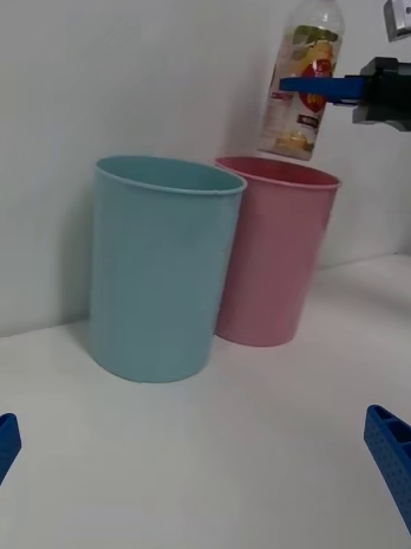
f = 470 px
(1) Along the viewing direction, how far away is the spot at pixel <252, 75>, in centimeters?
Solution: 62.1
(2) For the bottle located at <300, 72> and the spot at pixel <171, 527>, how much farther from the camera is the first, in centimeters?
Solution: 18.4
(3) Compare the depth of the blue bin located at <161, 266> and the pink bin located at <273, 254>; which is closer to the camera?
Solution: blue bin
